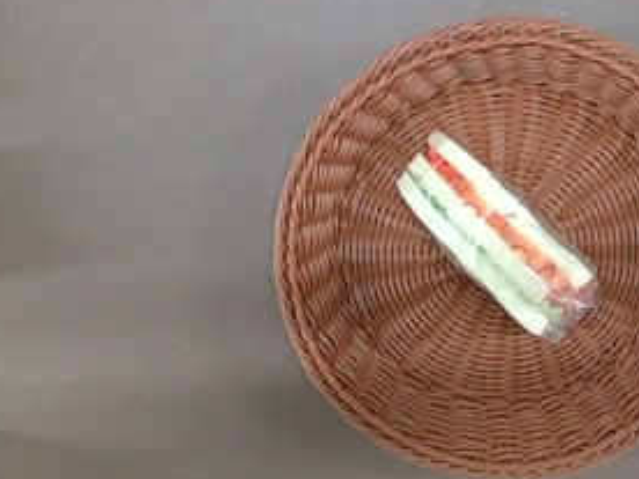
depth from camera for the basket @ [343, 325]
0.60 metres
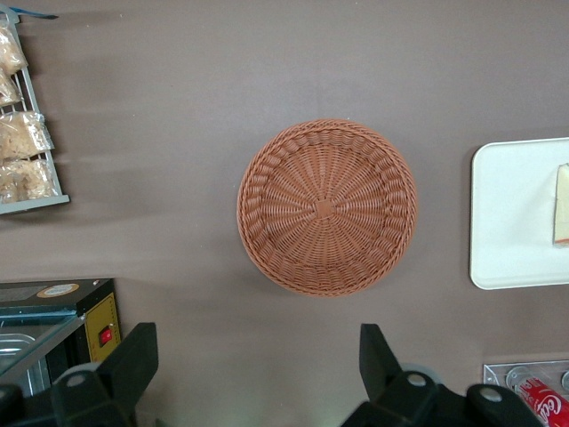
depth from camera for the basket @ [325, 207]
0.60 metres
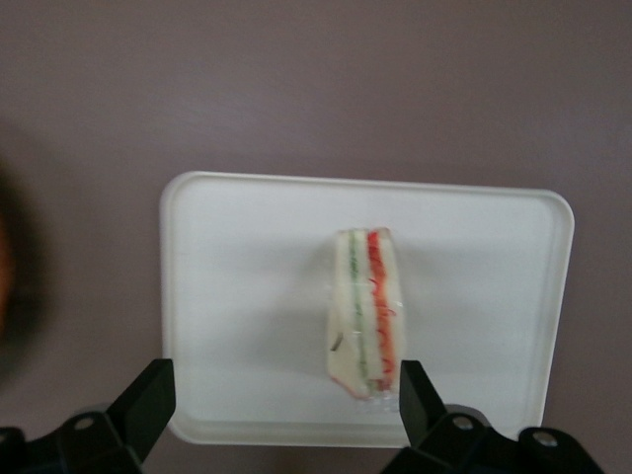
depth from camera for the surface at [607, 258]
0.37 metres
